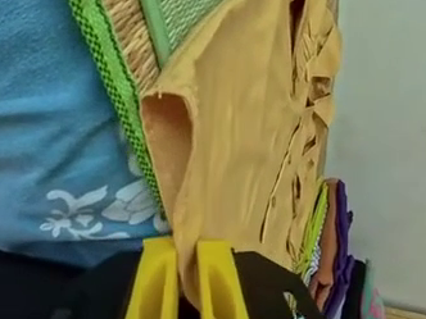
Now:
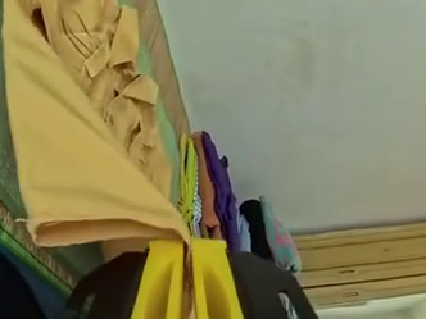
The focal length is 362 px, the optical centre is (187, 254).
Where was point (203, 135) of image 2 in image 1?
[338, 183]
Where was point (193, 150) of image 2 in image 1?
[325, 196]
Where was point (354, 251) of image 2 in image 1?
out of view
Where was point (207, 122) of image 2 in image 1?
[344, 171]
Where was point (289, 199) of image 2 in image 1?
[394, 271]
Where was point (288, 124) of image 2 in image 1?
[420, 199]
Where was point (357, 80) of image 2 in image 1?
out of view
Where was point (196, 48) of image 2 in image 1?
[361, 95]
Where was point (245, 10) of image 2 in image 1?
[422, 74]
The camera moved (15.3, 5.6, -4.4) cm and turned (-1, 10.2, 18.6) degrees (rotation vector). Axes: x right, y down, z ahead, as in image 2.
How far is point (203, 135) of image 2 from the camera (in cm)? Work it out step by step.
In image 1: (338, 183)
Lens distortion: too large to triangulate
Estimated depth ≈ 131.4 cm
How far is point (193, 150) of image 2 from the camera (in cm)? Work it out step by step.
In image 1: (325, 196)
Lens distortion: too large to triangulate
Estimated depth ≈ 128.8 cm
